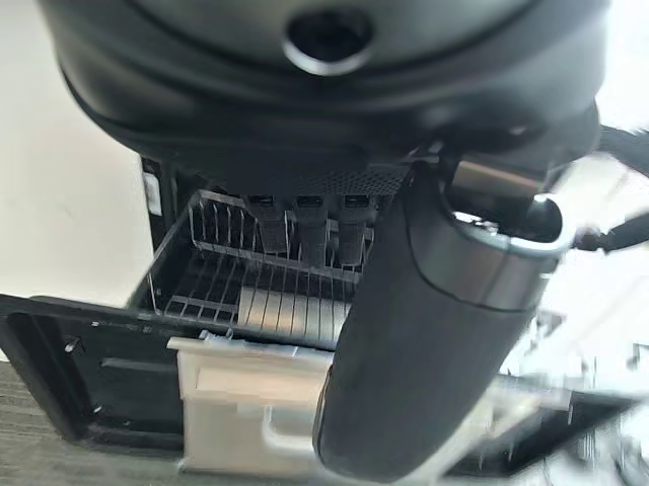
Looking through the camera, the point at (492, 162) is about 6.1 centimeters away.
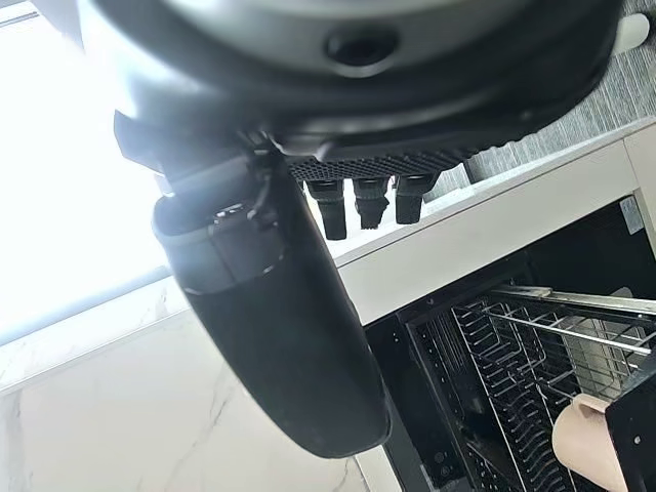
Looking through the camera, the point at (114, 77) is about 5.2 centimeters away.
